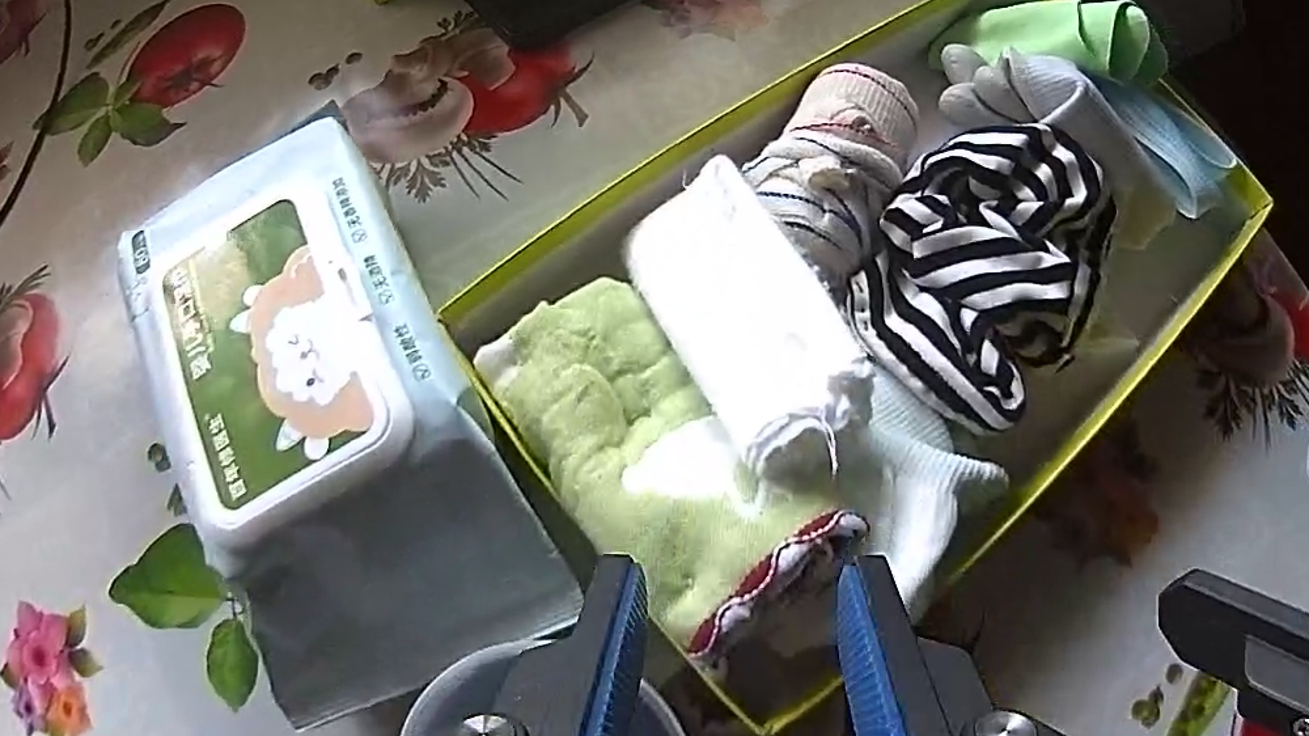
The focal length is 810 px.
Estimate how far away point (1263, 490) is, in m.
0.264
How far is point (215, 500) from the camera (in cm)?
16.8
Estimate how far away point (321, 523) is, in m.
0.176
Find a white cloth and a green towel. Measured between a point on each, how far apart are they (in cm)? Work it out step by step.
White cloth: pixel (742, 309), depth ≈ 21.4 cm
Green towel: pixel (626, 439), depth ≈ 21.1 cm
Gap across the image ≈ 4.6 cm
Depth gap = 21.4 - 21.1 = 0.3 cm
Total distance = √(gap across the image² + depth gap²) = √(4.6² + 0.3²) = 4.6 cm
